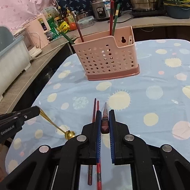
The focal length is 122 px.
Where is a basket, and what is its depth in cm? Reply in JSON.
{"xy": [109, 58], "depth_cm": 36.1}
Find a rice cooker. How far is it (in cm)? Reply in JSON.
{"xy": [102, 5], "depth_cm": 87.9}
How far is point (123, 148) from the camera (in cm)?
7.2
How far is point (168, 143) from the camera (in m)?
0.201
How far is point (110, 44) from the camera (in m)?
0.328
